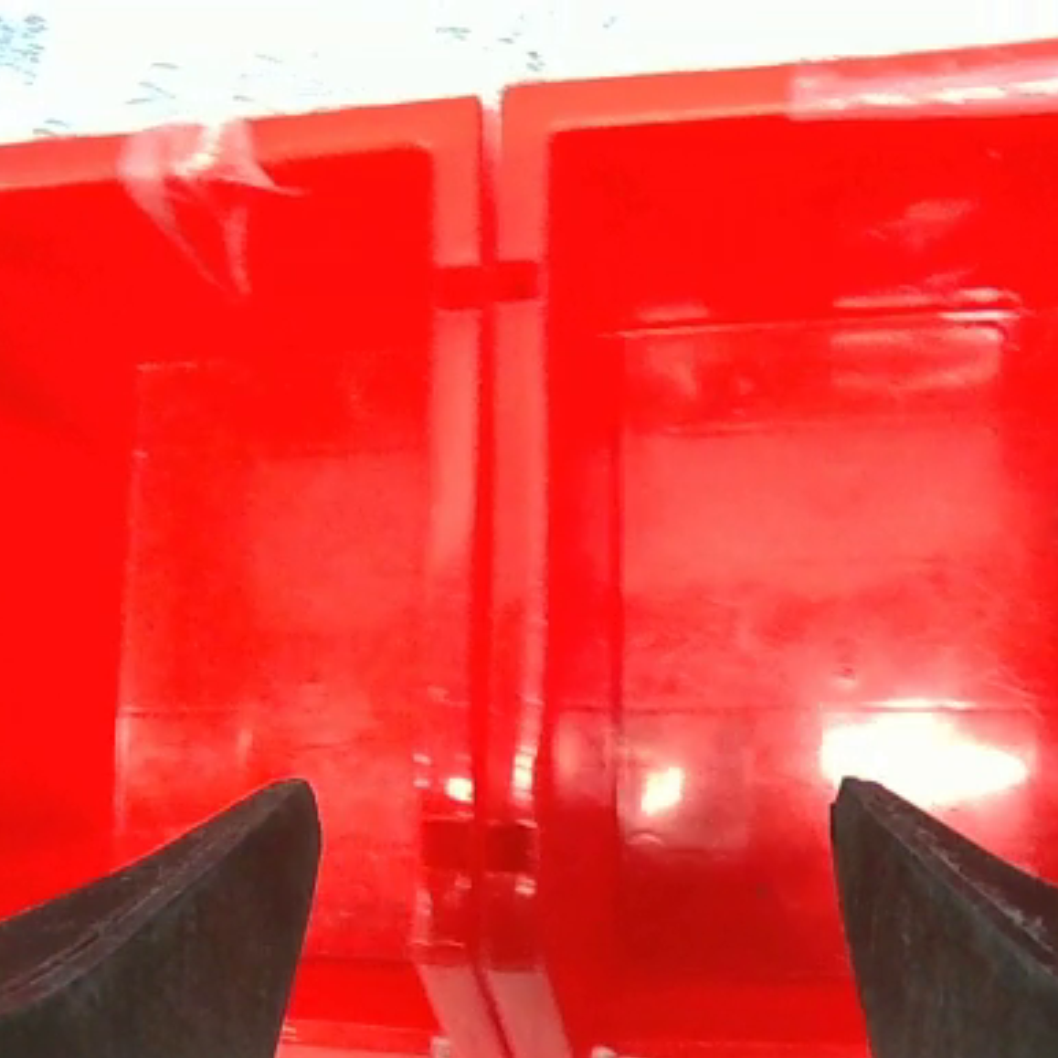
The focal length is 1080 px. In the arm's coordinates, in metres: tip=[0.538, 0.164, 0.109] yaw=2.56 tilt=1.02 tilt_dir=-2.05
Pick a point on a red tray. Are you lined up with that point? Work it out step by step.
Red tray: pixel (152, 555)
Going straight down, the gripper lands at: (649, 813)
Error right in the picture: about -0.120 m
Error up in the picture: about 0.062 m
Picture right, in the arm's axes = (cos(yaw), sin(yaw)) = (cos(2.56), sin(2.56)) = (-0.836, 0.549)
Picture up, in the arm's axes = (-sin(yaw), cos(yaw)) = (-0.549, -0.836)
Move = error right * picture right + error up * picture up = -0.120 * (-0.836, 0.549) + 0.062 * (-0.549, -0.836) = (0.066, -0.118) m
Target = tip + move = (0.538, 0.164) + (0.066, -0.118) = (0.604, 0.046) m
Distance to move = sqrt(0.066^2 + (-0.118)^2) = 0.135 m
Lined up (within 0.02 m)? 0.135 >= 0.02, so no
